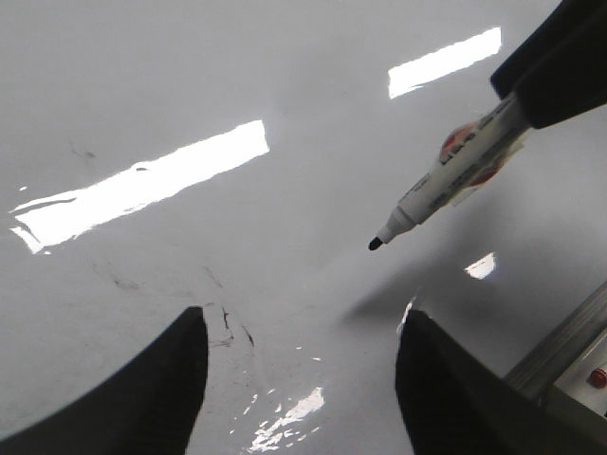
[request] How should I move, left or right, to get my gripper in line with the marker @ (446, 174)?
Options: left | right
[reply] right
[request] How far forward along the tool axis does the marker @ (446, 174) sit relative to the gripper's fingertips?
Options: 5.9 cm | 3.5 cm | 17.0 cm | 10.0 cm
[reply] 10.0 cm
